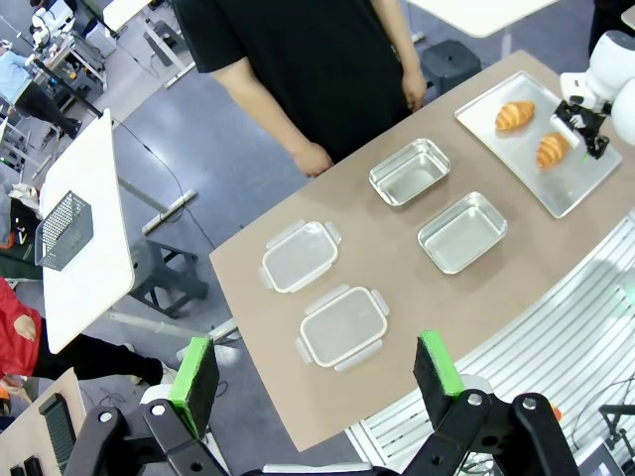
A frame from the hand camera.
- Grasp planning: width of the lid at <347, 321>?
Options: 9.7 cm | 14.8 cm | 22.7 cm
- 14.8 cm
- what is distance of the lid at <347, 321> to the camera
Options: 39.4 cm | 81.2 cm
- 81.2 cm
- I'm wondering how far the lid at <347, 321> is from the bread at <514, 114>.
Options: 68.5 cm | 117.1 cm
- 68.5 cm
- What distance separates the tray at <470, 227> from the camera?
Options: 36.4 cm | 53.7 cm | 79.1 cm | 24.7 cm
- 79.1 cm
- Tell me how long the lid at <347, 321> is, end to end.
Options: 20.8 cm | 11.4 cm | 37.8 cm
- 20.8 cm
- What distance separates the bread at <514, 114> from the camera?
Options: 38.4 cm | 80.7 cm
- 80.7 cm
